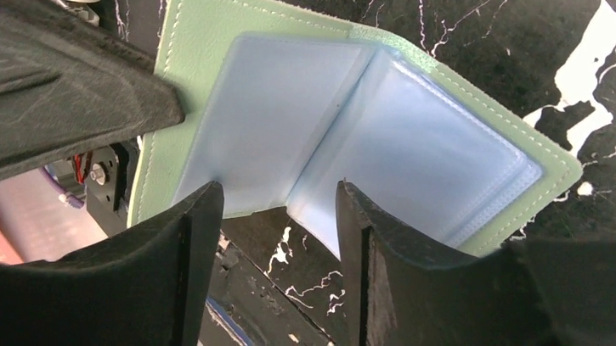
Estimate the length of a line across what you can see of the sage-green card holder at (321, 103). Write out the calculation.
Physical span ≈ 13.1 cm
Edges: (183, 104), (578, 178)
Apparent span = √((578 − 183)² + (178 − 104)²) = 402 px
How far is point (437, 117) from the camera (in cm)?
12.8
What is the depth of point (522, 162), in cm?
11.9
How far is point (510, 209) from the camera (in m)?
0.123
